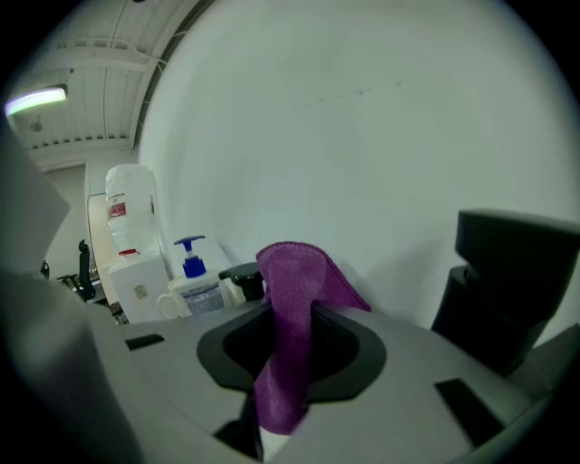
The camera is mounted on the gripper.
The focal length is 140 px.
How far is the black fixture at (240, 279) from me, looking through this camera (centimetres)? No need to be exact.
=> Somewhere near 12 cm.
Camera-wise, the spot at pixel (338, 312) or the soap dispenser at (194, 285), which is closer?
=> Going with the spot at pixel (338, 312).
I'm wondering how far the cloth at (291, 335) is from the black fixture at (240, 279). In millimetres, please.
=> Straight line: 64 mm.
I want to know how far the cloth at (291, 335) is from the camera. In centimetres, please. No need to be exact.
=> The depth is 8 cm.
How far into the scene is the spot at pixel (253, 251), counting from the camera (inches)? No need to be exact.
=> 6 in, roughly.
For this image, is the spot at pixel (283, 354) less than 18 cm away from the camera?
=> Yes
